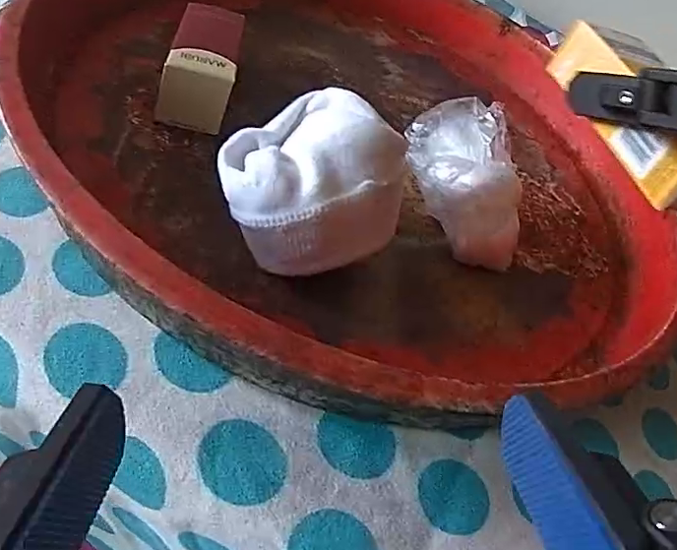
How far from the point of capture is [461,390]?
14.7cm

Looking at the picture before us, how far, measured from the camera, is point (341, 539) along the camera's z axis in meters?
0.151

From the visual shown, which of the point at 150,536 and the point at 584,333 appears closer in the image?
the point at 150,536

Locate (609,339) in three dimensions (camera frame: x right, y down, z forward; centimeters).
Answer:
(11.5, 2.9, 23.8)

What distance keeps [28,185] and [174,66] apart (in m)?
0.072

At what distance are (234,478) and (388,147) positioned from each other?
111 millimetres

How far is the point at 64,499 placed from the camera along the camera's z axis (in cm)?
8.2

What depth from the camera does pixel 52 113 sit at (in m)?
0.214

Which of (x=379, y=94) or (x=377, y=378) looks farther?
(x=379, y=94)

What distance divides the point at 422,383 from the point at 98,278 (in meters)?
0.103

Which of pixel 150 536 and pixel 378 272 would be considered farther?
pixel 378 272

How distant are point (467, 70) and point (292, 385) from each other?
0.281 meters

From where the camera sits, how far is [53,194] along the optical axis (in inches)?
5.64

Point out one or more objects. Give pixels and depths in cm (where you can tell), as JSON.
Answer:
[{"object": "round red tray", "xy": [646, 323]}, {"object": "crumpled clear plastic bag", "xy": [464, 175]}, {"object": "rolled white sock", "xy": [312, 185], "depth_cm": 18.1}]

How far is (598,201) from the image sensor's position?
1.032ft

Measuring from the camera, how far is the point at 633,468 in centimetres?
19.9

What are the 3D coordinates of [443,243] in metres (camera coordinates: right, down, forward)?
(0.043, -0.013, 0.244)

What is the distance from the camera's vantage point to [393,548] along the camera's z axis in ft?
0.505
